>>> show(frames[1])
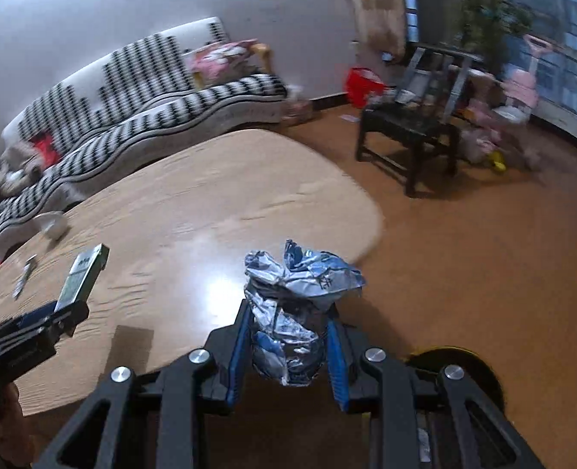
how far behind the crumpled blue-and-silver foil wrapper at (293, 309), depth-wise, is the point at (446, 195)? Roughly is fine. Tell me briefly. 90 cm behind.
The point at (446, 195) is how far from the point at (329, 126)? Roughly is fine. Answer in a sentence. I'd say 101 cm.
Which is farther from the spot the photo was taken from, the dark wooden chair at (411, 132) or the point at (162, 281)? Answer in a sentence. My answer is the dark wooden chair at (411, 132).
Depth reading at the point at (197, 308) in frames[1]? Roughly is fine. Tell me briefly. Somewhere near 26 cm.
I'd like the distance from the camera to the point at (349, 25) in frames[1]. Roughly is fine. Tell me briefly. Estimated at 166 cm.
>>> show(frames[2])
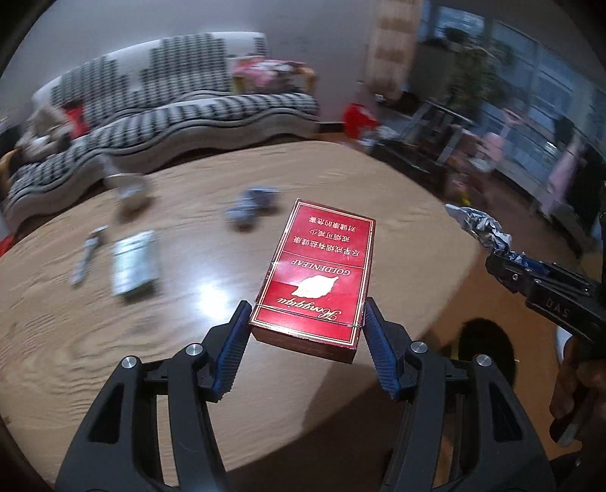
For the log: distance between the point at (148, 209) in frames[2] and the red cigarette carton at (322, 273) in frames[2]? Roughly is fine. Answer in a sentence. My estimate is 36 cm.
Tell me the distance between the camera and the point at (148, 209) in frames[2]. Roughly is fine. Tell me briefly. Looks like 34 cm.
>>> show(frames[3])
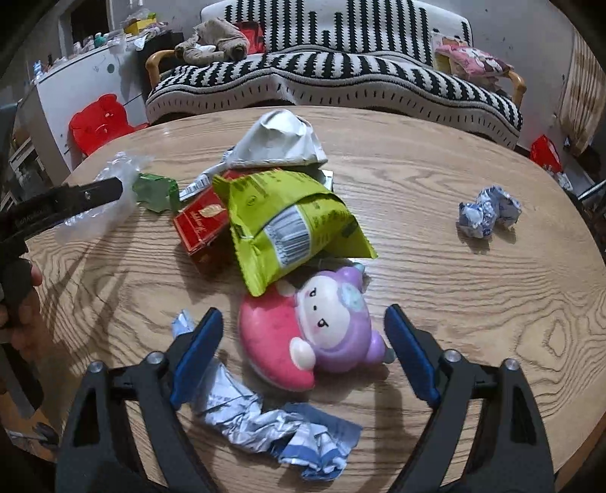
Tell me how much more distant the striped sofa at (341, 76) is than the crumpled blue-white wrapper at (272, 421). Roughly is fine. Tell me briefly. 54 cm behind.
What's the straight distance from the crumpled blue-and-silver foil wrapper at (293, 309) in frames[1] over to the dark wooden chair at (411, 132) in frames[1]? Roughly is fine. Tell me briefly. About 105 cm.
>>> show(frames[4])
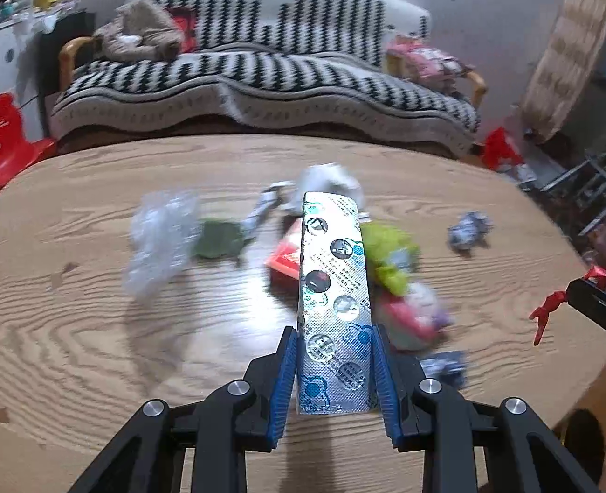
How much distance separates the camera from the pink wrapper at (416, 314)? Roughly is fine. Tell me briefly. 21 cm.
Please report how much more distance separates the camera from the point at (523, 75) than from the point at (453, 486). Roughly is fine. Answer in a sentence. My estimate is 145 cm.
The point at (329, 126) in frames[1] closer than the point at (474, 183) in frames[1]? No
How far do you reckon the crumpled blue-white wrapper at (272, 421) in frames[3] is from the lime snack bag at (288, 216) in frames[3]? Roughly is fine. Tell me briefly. Around 9 cm, point to point.
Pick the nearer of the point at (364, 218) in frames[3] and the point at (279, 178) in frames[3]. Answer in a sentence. The point at (279, 178) in frames[3] is in front.
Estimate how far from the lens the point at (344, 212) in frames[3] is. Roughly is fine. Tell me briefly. Approximately 12 cm.
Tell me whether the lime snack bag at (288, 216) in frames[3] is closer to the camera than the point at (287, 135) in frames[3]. Yes
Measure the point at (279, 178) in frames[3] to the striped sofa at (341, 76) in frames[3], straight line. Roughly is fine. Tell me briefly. Looks like 74 cm.
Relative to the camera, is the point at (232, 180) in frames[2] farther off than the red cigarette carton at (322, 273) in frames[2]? Yes
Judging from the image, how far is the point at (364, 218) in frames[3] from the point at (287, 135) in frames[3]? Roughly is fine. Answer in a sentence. They're about 9 cm apart.
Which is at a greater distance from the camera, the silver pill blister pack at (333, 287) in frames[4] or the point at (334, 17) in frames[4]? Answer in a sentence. The point at (334, 17) in frames[4] is more distant.
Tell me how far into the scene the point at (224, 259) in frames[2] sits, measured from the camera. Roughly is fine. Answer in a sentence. The camera is 28 cm from the point at (224, 259) in frames[2].
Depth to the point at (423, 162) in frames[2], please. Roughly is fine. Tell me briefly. 114 cm.
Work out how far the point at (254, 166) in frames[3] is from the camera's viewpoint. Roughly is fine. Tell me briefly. Roughly 17 cm from the viewpoint.
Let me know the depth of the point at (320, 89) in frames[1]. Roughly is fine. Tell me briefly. About 193 cm.
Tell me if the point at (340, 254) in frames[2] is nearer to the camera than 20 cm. Yes
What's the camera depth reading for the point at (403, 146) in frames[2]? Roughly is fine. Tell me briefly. Maybe 132 cm.
